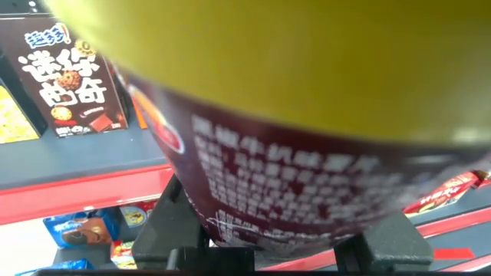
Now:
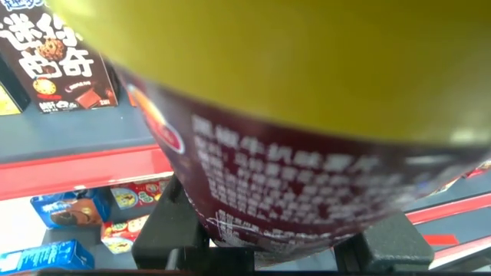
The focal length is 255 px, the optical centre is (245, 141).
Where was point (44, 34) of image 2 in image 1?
[62, 66]
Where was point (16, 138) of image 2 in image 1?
[35, 162]
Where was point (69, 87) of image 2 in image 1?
[83, 113]
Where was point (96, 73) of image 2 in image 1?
[108, 100]
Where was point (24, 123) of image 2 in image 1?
[42, 148]
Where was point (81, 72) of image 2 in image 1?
[95, 99]
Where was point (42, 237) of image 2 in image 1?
[53, 257]
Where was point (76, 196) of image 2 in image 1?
[87, 215]
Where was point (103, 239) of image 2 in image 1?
[112, 258]
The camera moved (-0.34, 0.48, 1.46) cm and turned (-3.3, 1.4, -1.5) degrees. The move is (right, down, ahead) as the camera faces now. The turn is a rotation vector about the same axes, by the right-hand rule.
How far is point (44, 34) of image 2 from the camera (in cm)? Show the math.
Match in image 1: (62, 66)
Lens distortion: small
With the camera's turn undone = (62, 66) rotated by (3.3, -1.4, 1.5) degrees = (51, 43)
Shift in y = 43 - 34 = 9 px, too small to triangulate
Depth ~ 25.1 cm
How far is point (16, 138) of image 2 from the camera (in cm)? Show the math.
Match in image 1: (35, 162)
Lens distortion: small
With the camera's turn undone = (35, 162) rotated by (3.3, -1.4, 1.5) degrees = (25, 142)
Shift in x = 25 - 16 = 9 px, too small to triangulate
Depth ~ 28.0 cm
